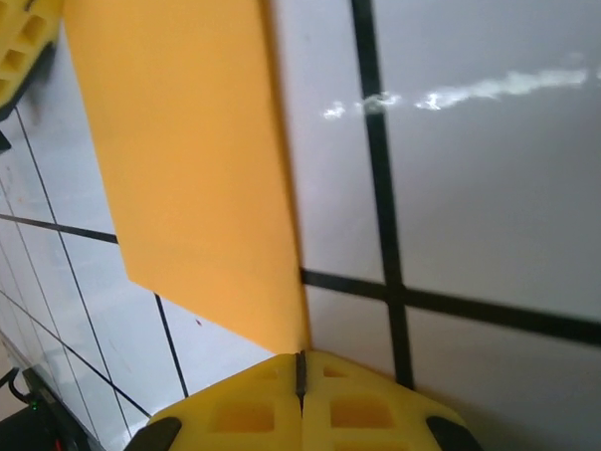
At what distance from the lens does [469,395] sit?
68mm

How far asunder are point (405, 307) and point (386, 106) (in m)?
0.035

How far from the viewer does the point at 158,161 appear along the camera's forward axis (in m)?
0.112

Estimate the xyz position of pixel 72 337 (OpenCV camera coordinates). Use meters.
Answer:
(-0.160, 0.078, 0.269)

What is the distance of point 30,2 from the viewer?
10.9 centimetres

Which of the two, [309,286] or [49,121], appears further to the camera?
[49,121]

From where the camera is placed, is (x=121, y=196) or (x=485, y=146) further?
(x=121, y=196)

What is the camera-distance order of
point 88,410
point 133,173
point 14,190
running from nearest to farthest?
point 133,173
point 14,190
point 88,410

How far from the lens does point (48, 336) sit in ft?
1.091

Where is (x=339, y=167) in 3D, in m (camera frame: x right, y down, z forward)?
(0.007, -0.010, 0.071)

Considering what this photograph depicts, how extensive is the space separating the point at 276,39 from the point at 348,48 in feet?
0.052

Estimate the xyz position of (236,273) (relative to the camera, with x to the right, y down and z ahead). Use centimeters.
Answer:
(-1.7, 1.2, 10.2)

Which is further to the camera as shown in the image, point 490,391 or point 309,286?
point 309,286

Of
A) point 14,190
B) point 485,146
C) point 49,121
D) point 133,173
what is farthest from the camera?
point 14,190

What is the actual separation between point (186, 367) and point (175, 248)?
0.177 feet

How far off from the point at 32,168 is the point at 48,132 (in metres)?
0.046

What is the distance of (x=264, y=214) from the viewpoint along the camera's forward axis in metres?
0.087

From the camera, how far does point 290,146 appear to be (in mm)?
77

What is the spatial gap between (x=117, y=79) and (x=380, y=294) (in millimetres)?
97

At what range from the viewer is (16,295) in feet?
1.259

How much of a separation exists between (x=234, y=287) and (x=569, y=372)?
0.246 ft

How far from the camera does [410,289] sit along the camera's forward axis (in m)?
0.069

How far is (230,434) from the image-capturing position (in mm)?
59
